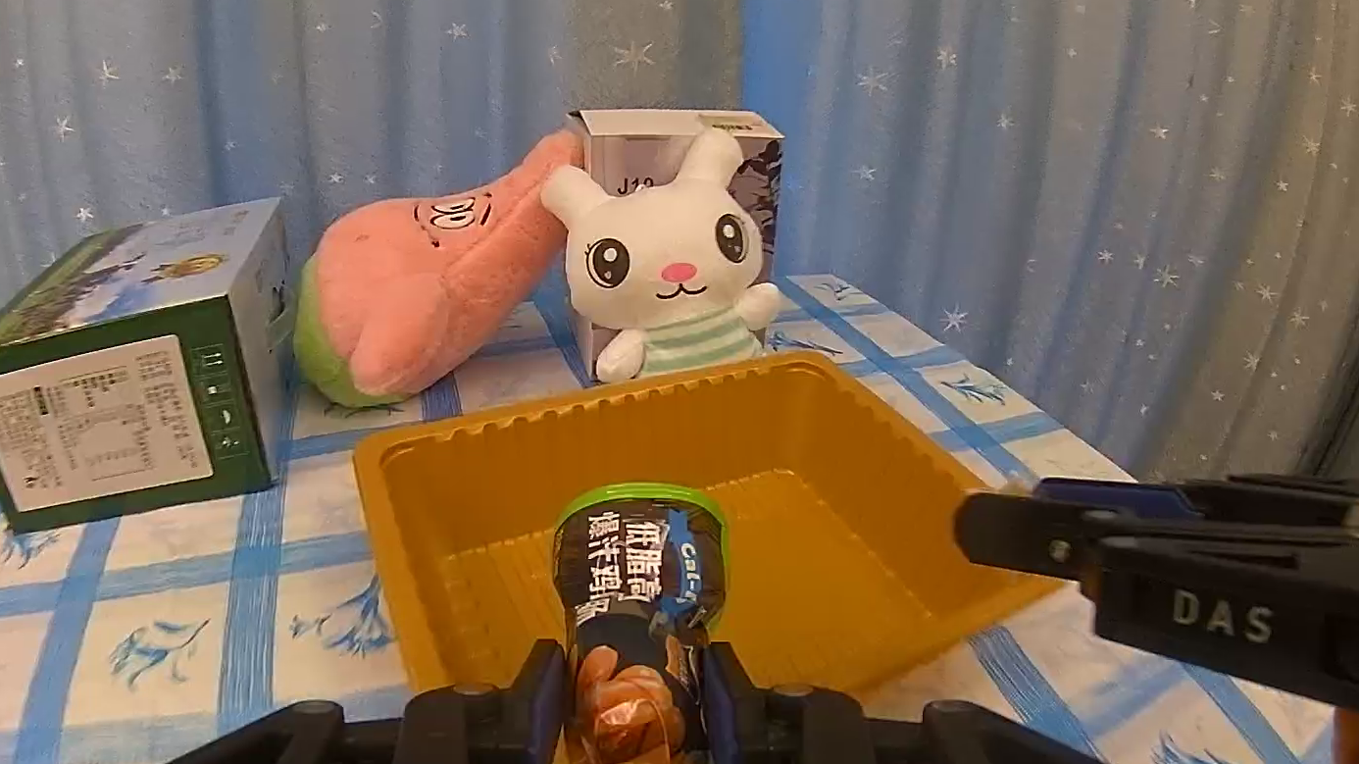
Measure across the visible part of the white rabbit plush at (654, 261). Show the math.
Real size ≈ 12.1 cm
Opposite edges: (568, 285), (759, 234)
Size in the image = √((759 − 568)² + (285 − 234)²) = 198 px
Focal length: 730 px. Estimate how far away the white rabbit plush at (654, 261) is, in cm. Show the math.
Depth = focal length × real size / size in the image = 730 × 12.1 / 198 = 44.6 cm
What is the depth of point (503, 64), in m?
0.627
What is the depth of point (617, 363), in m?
0.438
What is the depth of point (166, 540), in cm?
36.6
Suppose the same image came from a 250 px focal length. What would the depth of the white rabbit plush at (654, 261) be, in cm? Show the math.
Depth = focal length × real size / size in the image = 250 × 12.1 / 198 = 15.3 cm
